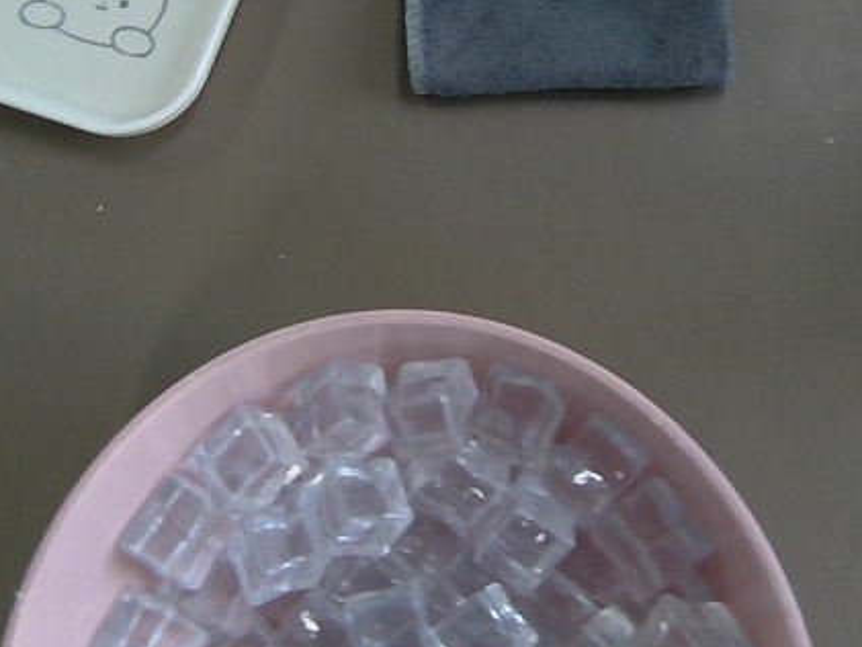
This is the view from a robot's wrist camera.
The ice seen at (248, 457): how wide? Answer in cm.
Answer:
2.8 cm
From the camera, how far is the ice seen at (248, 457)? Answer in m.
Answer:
0.275 m
